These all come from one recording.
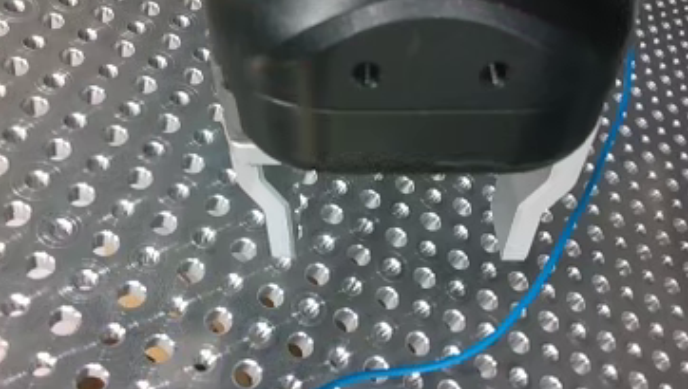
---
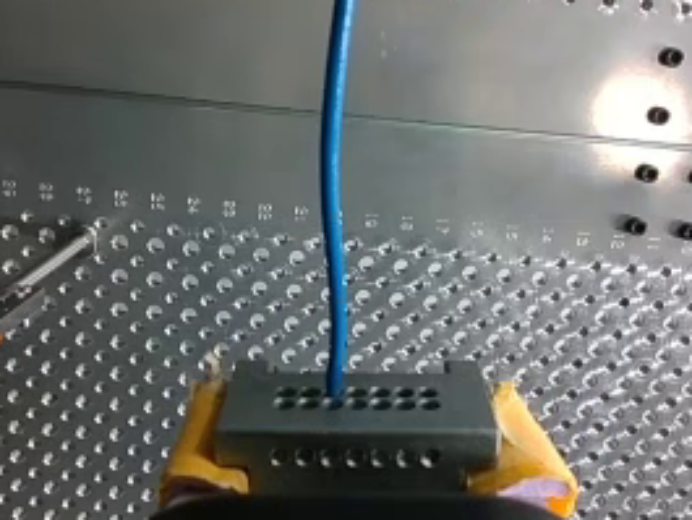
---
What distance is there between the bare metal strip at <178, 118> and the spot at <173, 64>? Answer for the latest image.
1.1 inches
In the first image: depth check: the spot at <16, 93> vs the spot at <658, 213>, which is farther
the spot at <658, 213>
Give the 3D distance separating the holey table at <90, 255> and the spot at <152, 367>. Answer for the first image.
1.7 inches
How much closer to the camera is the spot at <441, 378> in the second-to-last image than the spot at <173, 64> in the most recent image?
8.5 inches
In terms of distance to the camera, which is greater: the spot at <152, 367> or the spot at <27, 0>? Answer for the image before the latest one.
the spot at <27, 0>
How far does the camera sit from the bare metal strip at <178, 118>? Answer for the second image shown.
16.8 inches
